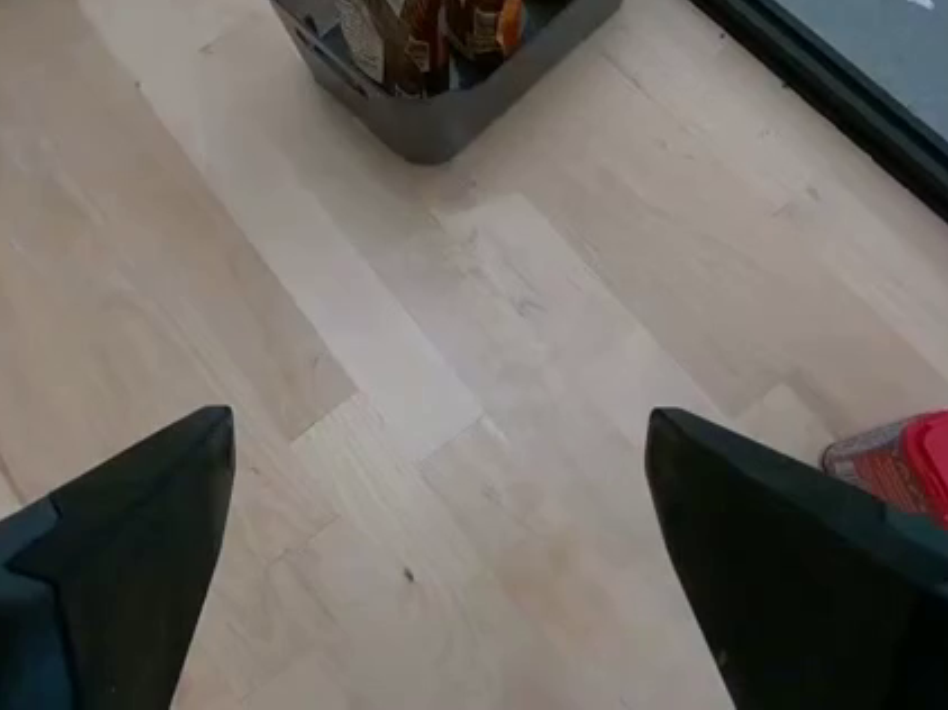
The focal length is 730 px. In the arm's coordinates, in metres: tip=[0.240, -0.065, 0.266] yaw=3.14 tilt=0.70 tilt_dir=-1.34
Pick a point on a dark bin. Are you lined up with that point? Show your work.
Dark bin: pixel (425, 126)
Going straight down, the gripper lands at: (496, 517)
Offset right in the picture ≈ -0.025 m
Offset up in the picture ≈ 0.193 m
Picture right, in the arm's axes = (cos(yaw), sin(yaw)) = (cos(3.14), sin(3.14)) = (-1.000, 0.002)
Picture up, in the arm's axes = (-sin(yaw), cos(yaw)) = (-0.002, -1.000)
Move = offset right * picture right + offset up * picture up = -0.025 * (-1.000, 0.002) + 0.193 * (-0.002, -1.000) = (0.025, -0.193) m
Target = tip + move = (0.240, -0.065) + (0.025, -0.193) = (0.265, -0.258) m
Length of the move = sqrt(0.025^2 + (-0.193)^2) = 0.195 m
Lined up (within 0.02 m)? 0.195 >= 0.02, so no
